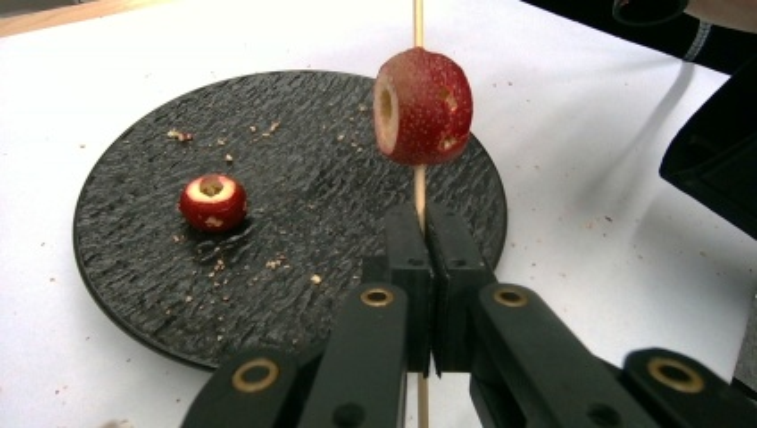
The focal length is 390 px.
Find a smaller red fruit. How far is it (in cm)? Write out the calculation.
Position in the image: (213, 195)
Edge pixels: (213, 175), (213, 230)
Span in pixels = 230 - 175 = 55 px
Physical span: about 2.7 cm
Distance from the camera = focal length * physical span / span in pixels = 390 * 2.7 / 55 = 19.1 cm
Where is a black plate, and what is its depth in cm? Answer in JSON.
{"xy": [209, 295], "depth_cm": 16.0}
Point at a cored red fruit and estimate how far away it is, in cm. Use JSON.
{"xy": [422, 88], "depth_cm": 7.9}
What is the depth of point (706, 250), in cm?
22.0
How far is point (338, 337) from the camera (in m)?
0.06
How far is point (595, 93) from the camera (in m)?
0.33
